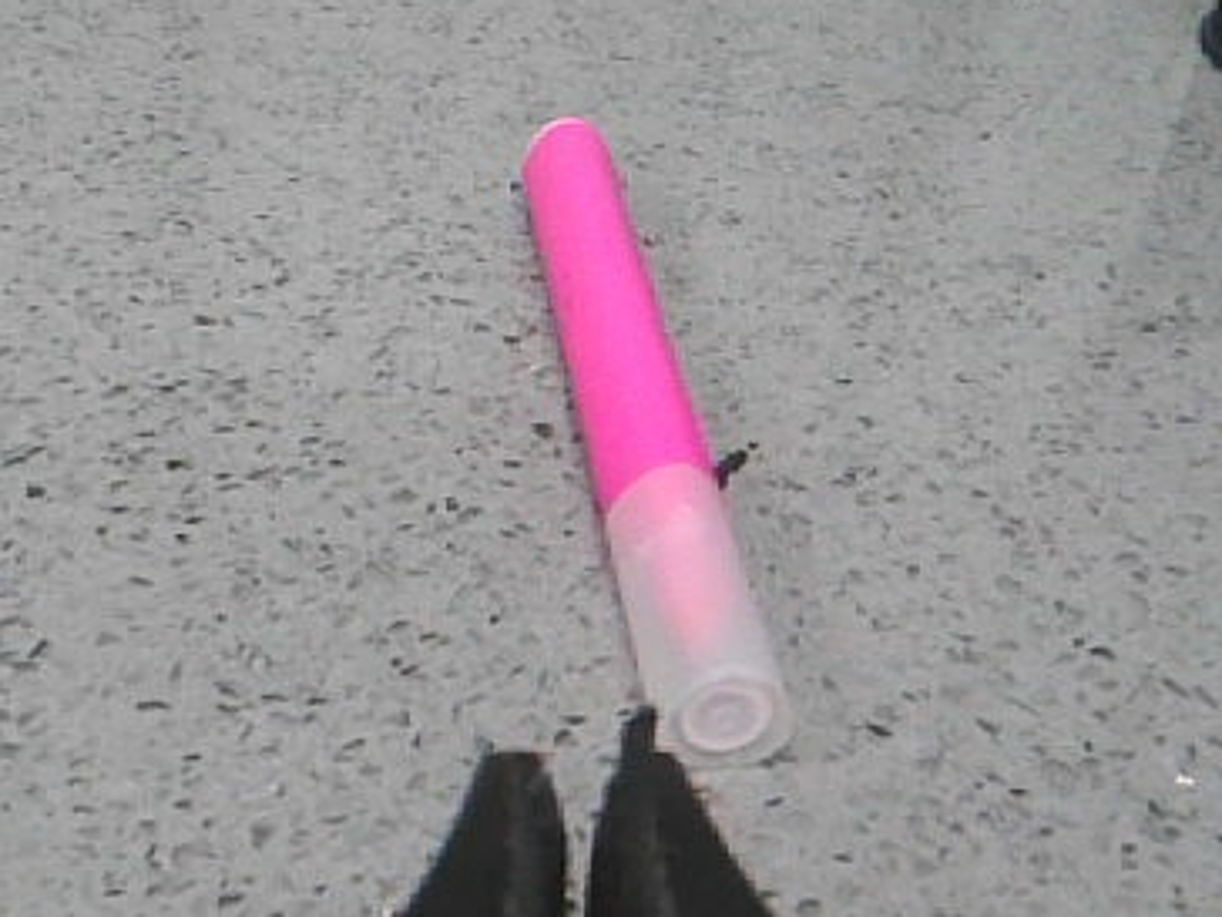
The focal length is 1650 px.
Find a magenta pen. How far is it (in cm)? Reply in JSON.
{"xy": [706, 666], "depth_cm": 18.5}
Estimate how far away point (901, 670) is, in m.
0.198
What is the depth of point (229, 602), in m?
0.194
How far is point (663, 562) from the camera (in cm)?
19.4
